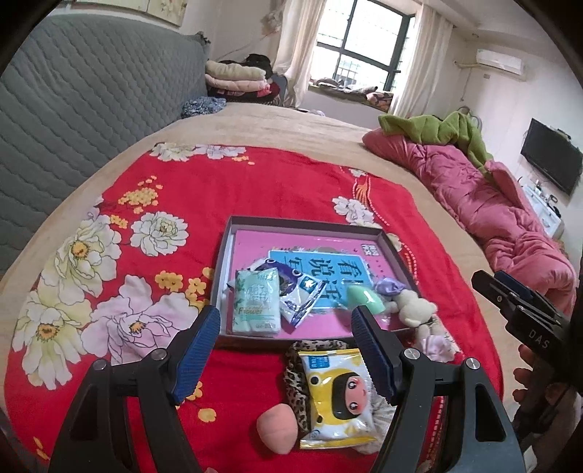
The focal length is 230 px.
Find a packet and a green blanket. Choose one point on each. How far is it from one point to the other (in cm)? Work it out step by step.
Packet: at (255, 307), depth ≈ 23.8 cm
Green blanket: at (456, 130), depth ≈ 77.0 cm
Difference in the image plane ≈ 110.2 cm
Depth difference = 77.0 - 23.8 = 53.2 cm
Total distance = √(difference in the image plane² + depth difference²) = √(110.2² + 53.2²) = 122.4 cm
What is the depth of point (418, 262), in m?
0.41
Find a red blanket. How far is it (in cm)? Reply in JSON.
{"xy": [130, 279], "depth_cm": 26.0}
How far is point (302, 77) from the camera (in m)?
1.97
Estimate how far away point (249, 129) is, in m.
0.86
